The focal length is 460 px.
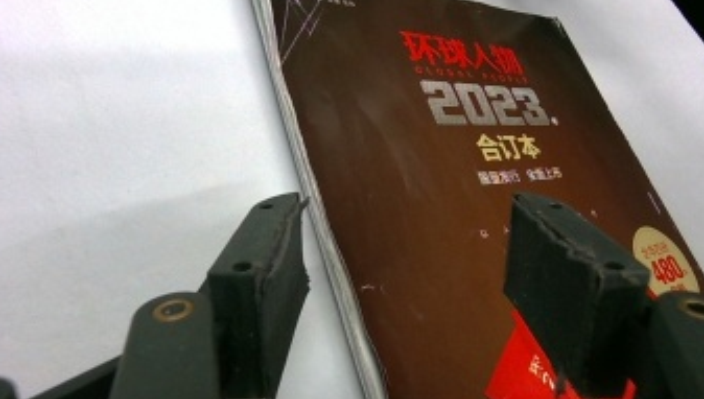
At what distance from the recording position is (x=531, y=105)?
232 mm

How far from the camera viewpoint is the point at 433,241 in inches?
6.39

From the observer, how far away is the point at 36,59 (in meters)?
0.13

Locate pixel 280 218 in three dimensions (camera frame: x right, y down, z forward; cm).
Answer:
(-1.4, 0.4, 8.9)

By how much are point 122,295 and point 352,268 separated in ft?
0.21

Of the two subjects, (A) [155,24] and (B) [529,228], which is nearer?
(B) [529,228]

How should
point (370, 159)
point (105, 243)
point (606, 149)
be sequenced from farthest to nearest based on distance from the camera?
point (606, 149) → point (370, 159) → point (105, 243)

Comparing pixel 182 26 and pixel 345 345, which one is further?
pixel 182 26

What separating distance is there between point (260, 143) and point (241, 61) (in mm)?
35

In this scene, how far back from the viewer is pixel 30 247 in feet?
0.37

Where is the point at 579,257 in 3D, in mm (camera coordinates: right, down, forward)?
(39, 10, 75)

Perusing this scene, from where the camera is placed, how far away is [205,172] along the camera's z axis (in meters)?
0.14

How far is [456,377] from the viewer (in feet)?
0.47

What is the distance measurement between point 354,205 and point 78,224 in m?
0.08

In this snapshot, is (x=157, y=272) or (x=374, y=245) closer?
(x=157, y=272)

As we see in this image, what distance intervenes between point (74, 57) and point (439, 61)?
0.15 metres

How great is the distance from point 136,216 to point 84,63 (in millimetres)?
52

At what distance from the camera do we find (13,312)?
0.344 feet

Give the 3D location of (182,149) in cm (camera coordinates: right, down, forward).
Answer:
(-5.2, -1.5, 14.1)

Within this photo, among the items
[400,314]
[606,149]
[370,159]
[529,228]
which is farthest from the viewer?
[606,149]

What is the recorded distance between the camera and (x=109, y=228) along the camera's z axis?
0.399 feet

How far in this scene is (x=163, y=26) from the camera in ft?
0.52

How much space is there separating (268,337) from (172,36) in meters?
0.13
